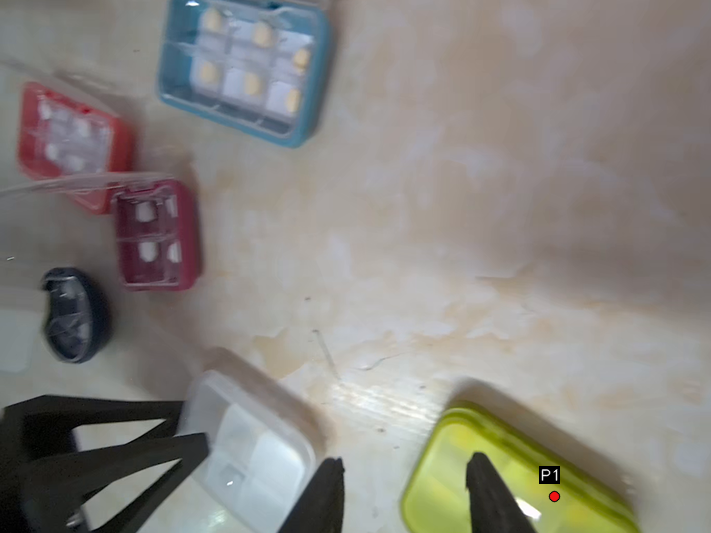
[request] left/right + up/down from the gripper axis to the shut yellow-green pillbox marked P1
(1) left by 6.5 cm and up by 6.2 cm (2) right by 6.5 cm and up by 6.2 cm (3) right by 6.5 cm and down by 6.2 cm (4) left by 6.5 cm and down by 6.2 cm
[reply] 3
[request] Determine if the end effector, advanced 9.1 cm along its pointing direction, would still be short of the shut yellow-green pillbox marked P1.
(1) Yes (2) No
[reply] 2
